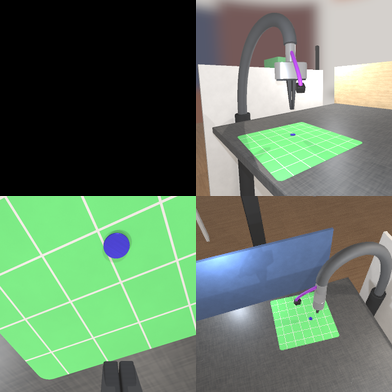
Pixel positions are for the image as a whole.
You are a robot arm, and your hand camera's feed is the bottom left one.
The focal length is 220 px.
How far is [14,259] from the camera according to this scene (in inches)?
7.39

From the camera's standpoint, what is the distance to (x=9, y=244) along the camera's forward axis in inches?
7.12

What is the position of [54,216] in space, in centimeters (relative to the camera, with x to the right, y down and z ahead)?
(-3.3, -5.9, 16.9)

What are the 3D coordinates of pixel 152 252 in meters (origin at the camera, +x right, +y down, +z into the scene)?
(0.045, -0.034, 0.185)

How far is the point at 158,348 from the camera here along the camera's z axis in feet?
0.81

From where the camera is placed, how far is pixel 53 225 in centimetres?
17.3

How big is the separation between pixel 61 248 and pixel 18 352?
13.3 centimetres

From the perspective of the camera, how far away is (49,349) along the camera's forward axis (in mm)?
244

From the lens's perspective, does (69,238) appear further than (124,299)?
No

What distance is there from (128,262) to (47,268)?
0.227ft

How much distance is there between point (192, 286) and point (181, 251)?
0.122ft

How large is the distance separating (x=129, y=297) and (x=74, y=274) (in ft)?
0.18

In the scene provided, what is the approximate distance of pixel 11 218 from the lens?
17.0cm

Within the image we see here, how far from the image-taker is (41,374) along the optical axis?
0.27m

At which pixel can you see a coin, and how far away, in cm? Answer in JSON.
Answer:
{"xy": [116, 245], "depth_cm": 18.0}

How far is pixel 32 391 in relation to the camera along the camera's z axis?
28.5 centimetres
